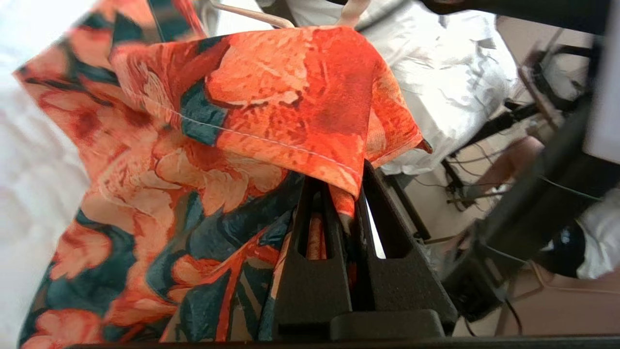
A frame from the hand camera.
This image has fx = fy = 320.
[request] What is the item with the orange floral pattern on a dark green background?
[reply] It is a piece of printed fabric.
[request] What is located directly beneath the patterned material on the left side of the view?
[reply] A white surface lies beneath the patterned material.
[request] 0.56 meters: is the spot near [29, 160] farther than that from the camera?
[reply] no
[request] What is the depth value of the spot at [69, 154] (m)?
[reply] Somewhere near 0.351 meters.
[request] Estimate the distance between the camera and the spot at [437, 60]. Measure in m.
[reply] About 1.036 meters from the camera.
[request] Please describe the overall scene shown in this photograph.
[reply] A patterned piece of fabric lies over a white surface, with part of it raised near a black gripper. Further black mechanical equipment is visible on the right, along with white material and part of a person's bare skin in the blurred background.
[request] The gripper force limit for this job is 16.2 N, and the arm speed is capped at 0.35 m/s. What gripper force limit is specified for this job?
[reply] 16.2 N
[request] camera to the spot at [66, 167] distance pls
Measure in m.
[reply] Looks like 0.345 meters.
